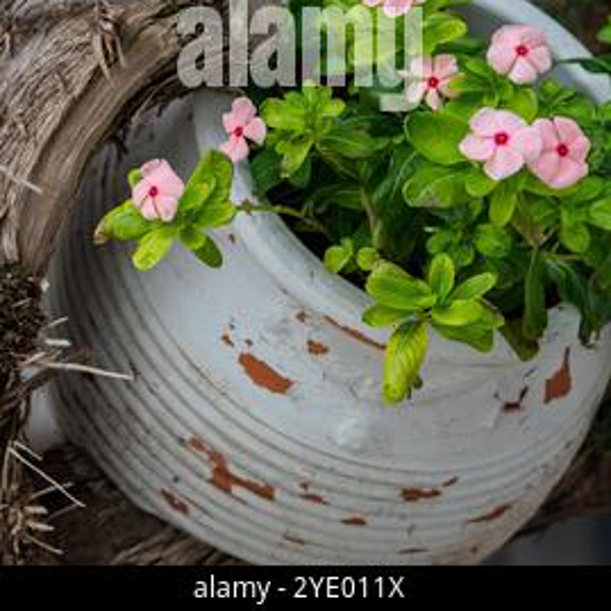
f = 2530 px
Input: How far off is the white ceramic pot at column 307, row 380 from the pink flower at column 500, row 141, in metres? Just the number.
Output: 0.22
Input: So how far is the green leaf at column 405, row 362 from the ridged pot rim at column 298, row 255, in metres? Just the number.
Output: 0.11
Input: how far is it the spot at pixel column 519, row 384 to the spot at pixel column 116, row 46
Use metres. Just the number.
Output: 0.30
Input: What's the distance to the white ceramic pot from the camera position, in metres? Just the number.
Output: 1.41
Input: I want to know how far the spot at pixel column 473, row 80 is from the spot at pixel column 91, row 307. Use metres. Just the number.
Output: 0.32
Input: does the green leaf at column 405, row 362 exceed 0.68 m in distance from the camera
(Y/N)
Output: Y
